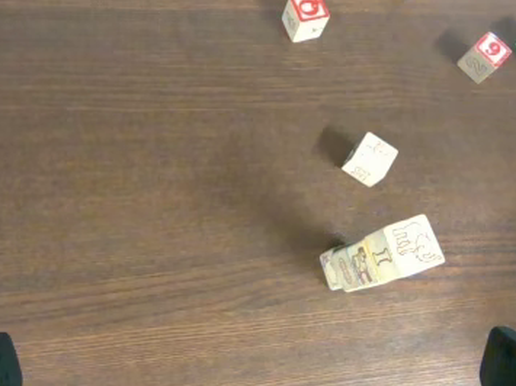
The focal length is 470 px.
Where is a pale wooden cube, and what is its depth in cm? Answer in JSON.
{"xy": [371, 160], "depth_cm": 39.1}
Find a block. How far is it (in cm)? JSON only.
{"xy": [305, 15], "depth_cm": 42.3}
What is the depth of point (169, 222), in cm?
37.5
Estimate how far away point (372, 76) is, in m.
0.454
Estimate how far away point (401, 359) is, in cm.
37.6
